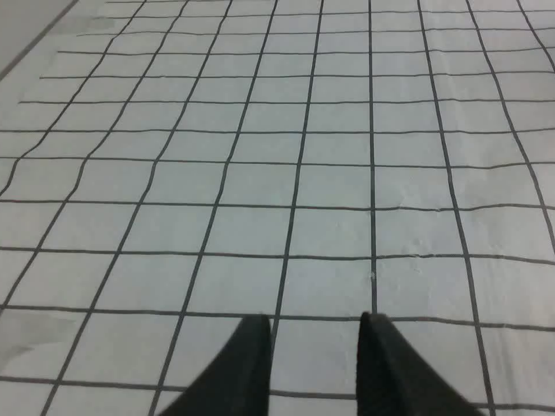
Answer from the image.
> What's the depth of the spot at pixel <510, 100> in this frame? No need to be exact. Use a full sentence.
The camera is separated from the spot at pixel <510, 100> by 38 centimetres.
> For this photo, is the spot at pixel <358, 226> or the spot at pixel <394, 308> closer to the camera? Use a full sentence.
Of the two, the spot at pixel <358, 226> and the spot at pixel <394, 308>, the one nearest the camera is the spot at pixel <394, 308>.
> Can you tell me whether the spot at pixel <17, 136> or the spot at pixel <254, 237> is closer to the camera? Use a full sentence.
Comparing the spot at pixel <17, 136> and the spot at pixel <254, 237>, the smaller distance from the camera belongs to the spot at pixel <254, 237>.
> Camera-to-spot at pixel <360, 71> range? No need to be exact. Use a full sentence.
Measured from the camera, the spot at pixel <360, 71> is 43 centimetres away.
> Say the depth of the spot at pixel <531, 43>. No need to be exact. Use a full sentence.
The spot at pixel <531, 43> appears at a camera distance of 44 centimetres.
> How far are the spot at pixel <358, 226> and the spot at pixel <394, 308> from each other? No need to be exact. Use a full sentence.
The segment joining the spot at pixel <358, 226> and the spot at pixel <394, 308> has a length of 6 centimetres.
